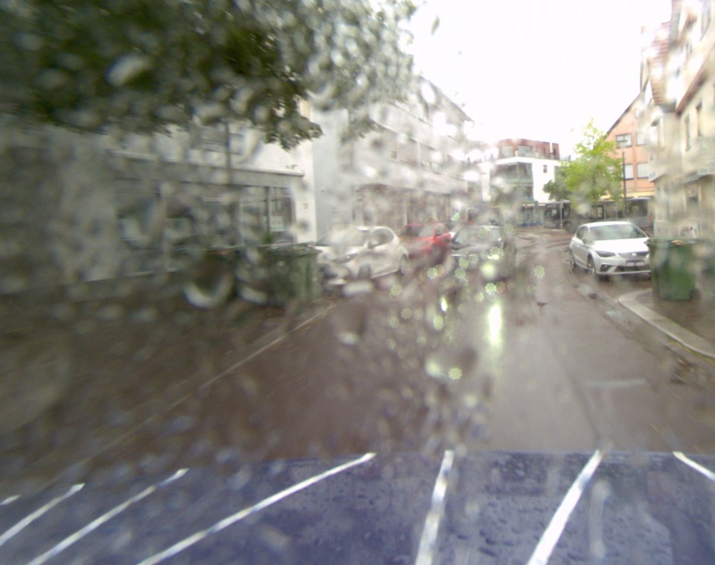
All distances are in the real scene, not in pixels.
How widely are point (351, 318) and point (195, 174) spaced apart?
6433mm

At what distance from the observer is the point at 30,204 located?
10636mm

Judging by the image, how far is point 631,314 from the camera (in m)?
6.81

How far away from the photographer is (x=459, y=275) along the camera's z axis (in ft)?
38.7

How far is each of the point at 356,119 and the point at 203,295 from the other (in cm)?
453

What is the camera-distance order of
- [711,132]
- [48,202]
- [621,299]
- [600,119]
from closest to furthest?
[621,299], [48,202], [711,132], [600,119]

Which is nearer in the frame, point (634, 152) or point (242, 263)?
point (242, 263)

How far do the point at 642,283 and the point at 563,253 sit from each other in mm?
10668

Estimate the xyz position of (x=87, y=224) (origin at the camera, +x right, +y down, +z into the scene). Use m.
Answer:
(-5.37, -1.28, 10.53)

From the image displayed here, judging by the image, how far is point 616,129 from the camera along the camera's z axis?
40108mm

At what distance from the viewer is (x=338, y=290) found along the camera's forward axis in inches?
402

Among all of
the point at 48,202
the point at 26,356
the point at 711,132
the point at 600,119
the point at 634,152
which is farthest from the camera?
the point at 634,152

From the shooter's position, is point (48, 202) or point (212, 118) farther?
point (48, 202)

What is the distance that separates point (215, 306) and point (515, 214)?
2312 inches

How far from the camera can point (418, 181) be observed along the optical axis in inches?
903

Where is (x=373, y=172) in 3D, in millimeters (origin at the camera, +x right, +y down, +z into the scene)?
(794, -4715, 18967)

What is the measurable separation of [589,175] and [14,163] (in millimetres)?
20637

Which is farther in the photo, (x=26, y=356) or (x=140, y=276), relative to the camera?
(x=140, y=276)

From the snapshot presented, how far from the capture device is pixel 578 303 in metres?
8.24

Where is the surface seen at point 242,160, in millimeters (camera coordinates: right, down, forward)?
(-3137, -3533, 13432)

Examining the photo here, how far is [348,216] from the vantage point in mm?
19858

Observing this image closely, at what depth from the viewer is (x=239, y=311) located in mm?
8946

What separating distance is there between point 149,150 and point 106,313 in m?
3.79
